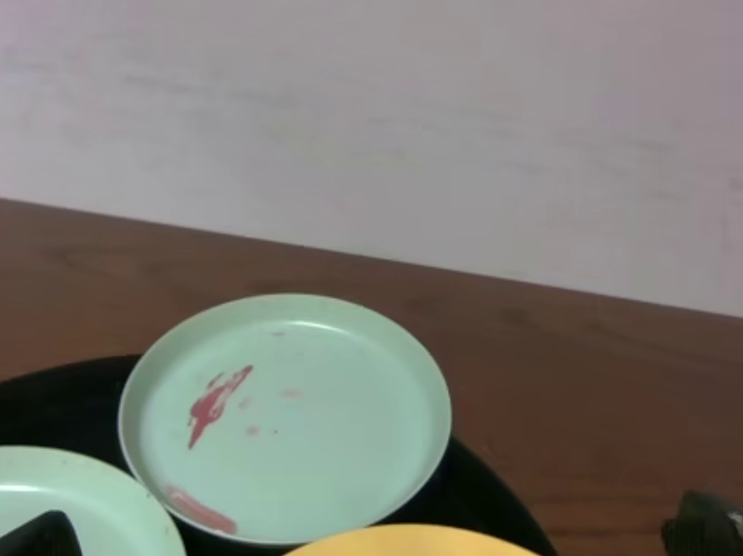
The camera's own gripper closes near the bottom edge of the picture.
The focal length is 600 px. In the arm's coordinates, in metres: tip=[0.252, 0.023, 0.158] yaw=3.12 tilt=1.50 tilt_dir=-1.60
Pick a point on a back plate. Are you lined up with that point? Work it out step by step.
Back plate: pixel (286, 417)
Going straight down, the gripper lands: below the picture
Error right in the picture ≈ -0.028 m
Error up in the picture ≈ 0.222 m
Picture right, in the arm's axes = (cos(yaw), sin(yaw)) = (cos(3.12), sin(3.12)) = (-1.000, 0.022)
Picture up, in the arm's axes = (-sin(yaw), cos(yaw)) = (-0.022, -1.000)
Move = error right × picture right + error up × picture up = -0.028 × (-1.000, 0.022) + 0.222 × (-0.022, -1.000) = (0.023, -0.223) m
Target = tip + move = (0.252, 0.023) + (0.023, -0.223) = (0.275, -0.200) m
Distance to move = √(0.023² + (-0.223)²) = 0.224 m
Lined up (within 0.02 m)? 0.224 ≥ 0.02, so no
